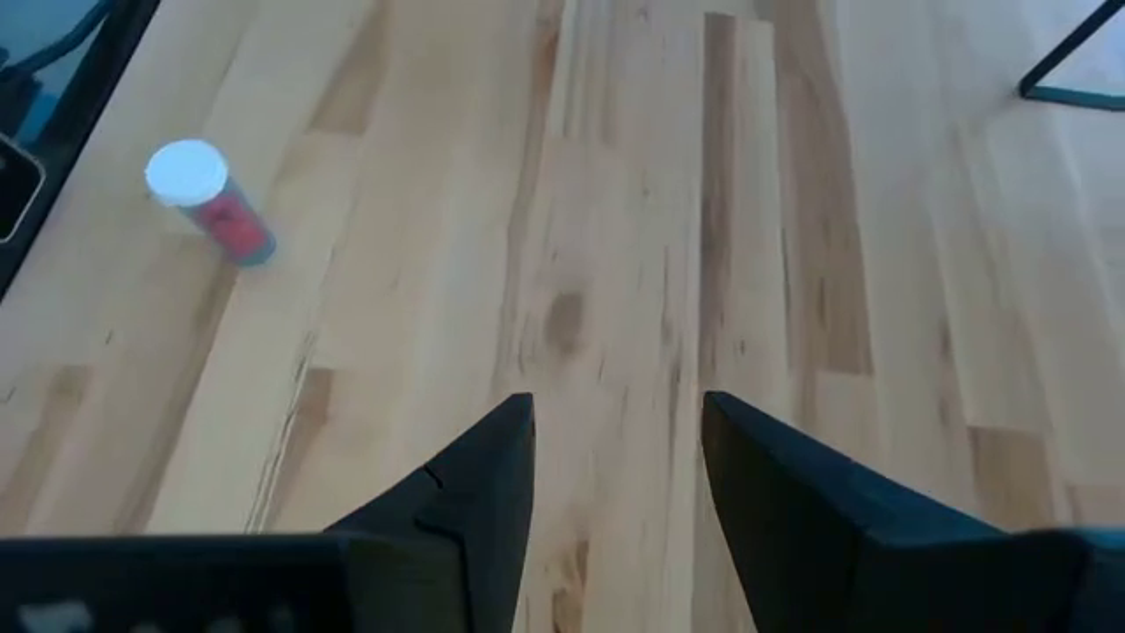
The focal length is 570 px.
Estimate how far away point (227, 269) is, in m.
0.264
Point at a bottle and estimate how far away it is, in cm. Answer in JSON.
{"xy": [194, 185], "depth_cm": 21.3}
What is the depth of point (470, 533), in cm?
6.1
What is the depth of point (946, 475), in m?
0.261
